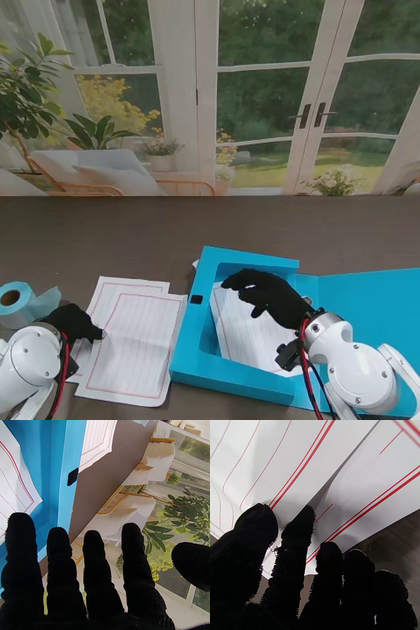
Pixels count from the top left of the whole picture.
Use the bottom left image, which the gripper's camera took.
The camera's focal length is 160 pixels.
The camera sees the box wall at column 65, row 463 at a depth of 210 millimeters.
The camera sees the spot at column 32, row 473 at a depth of 231 millimeters.
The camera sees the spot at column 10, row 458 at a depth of 178 millimeters.
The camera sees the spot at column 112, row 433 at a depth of 426 millimeters.
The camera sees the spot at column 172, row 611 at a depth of 508 millimeters.
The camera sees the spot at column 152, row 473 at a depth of 863 millimeters.
